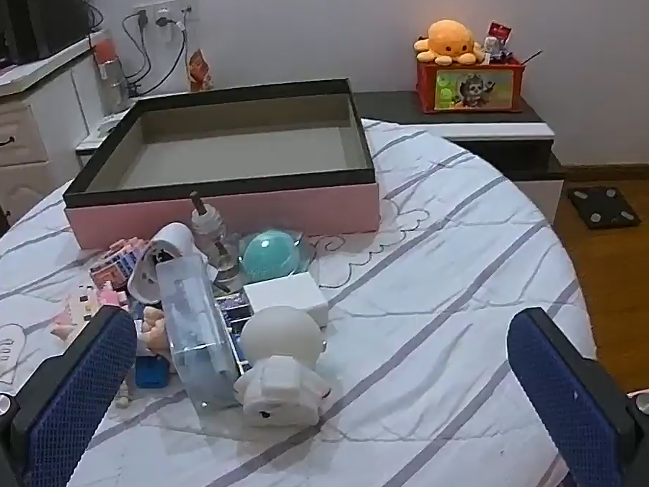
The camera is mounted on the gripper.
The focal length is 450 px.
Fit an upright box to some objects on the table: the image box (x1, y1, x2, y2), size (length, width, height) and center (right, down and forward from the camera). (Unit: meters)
1. clear plastic case: [156, 255, 242, 410]; [0.079, 0.034, 0.055]; [-0.074, 0.058, 0.261] m

